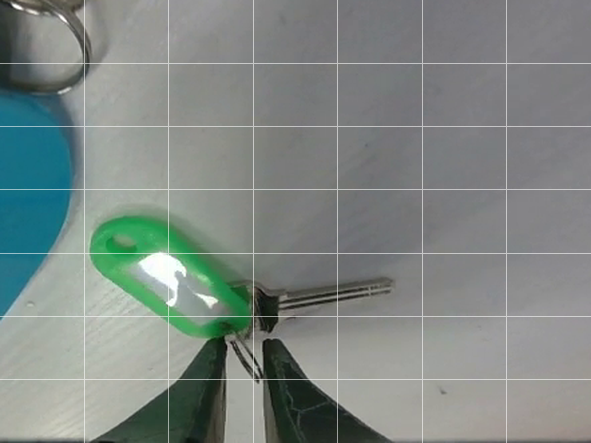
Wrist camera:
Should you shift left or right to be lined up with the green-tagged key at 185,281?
Left!

